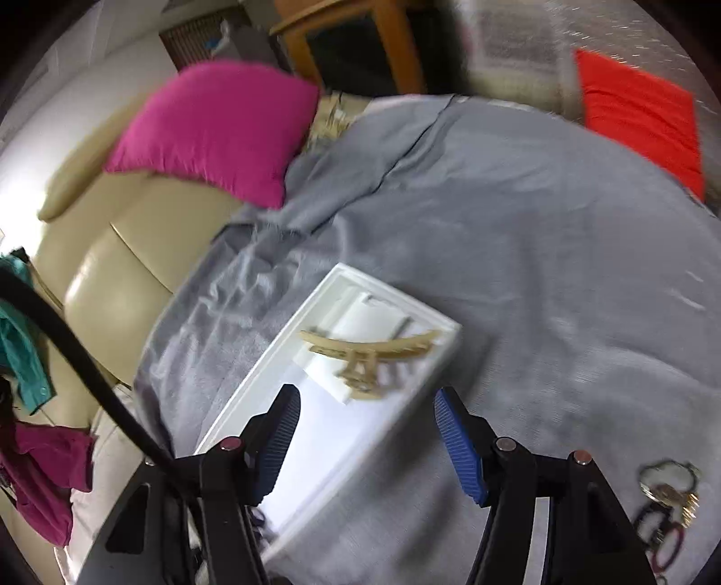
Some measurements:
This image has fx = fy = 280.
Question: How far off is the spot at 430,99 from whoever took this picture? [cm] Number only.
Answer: 44

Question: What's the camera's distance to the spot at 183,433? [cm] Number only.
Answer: 30

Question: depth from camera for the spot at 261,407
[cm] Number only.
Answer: 27

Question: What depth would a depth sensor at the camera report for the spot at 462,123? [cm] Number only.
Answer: 40

